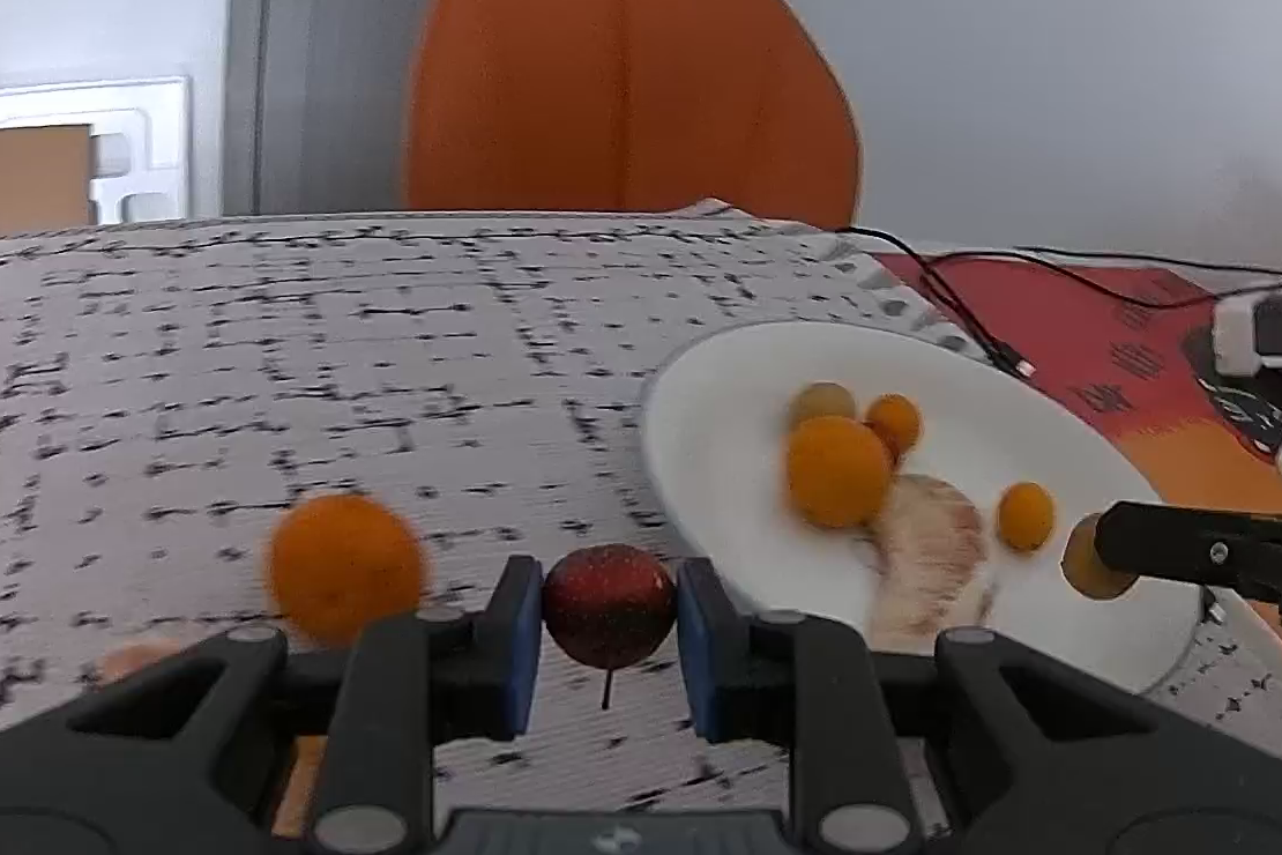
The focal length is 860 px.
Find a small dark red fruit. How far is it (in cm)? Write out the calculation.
Pixel: (606, 601)
Edge pixels: (608, 544), (608, 670)
Apparent size = 670 - 544 = 126 px
True size ≈ 2.1 cm
Distance from the camera = focal length * true size / apparent size = 860 * 2.1 / 126 = 14.3 cm
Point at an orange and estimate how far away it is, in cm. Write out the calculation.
Pixel: (837, 470)
Edge pixels: (839, 416), (839, 528)
Apparent size = 528 - 416 = 112 px
True size ≈ 3.9 cm
Distance from the camera = focal length * true size / apparent size = 860 * 3.9 / 112 = 29.9 cm
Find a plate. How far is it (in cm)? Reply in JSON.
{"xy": [715, 402], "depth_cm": 31.0}
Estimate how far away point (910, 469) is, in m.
0.334
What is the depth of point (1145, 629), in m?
0.236
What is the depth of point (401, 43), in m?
1.550
